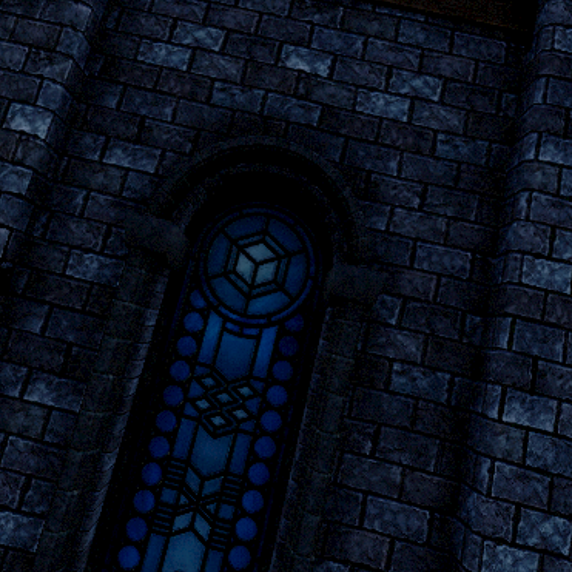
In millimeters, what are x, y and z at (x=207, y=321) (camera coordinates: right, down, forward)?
(-551, 231, 3455)

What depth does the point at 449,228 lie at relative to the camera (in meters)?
3.13

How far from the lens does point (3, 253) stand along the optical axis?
2.78m

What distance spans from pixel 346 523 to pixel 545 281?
1746mm

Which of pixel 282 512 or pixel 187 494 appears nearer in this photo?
pixel 282 512

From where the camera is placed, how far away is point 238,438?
339cm

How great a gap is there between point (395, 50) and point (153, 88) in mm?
1664

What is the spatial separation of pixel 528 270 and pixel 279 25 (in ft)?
7.33

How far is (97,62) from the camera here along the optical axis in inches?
124

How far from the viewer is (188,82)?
3157 mm

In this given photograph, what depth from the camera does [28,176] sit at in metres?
2.80

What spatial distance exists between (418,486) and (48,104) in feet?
10.2

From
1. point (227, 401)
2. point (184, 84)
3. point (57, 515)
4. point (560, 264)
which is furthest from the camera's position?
point (227, 401)

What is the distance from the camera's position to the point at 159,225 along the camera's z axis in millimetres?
2758

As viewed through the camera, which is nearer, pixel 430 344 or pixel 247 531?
pixel 430 344

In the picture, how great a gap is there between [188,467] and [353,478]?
3.61ft

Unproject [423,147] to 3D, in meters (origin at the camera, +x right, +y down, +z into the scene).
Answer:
(0.89, -0.91, 3.17)

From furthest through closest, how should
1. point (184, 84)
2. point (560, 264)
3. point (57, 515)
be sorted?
point (184, 84) → point (560, 264) → point (57, 515)

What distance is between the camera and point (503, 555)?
268 cm

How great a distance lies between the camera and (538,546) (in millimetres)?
2689

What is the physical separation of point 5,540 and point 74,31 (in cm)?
300

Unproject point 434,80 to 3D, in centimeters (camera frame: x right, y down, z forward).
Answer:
(99, -139, 322)

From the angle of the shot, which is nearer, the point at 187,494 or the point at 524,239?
the point at 524,239
